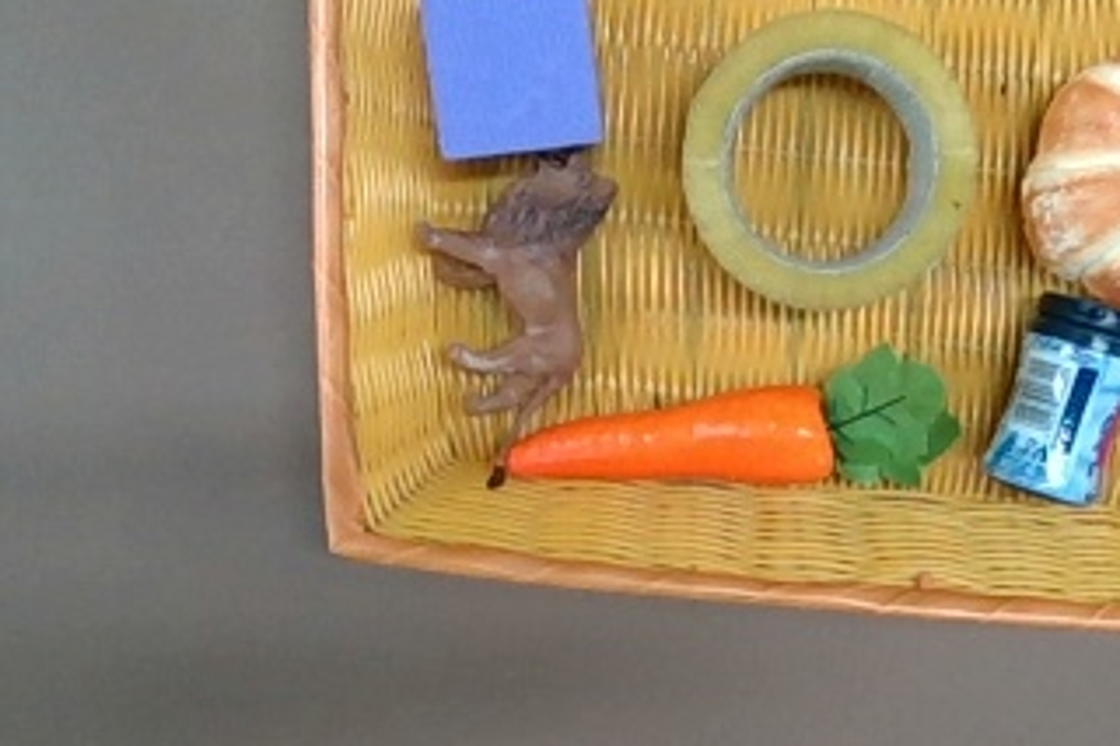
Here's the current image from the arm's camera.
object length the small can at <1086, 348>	7.7 cm
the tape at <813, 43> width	11.0 cm
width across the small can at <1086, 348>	4.2 cm
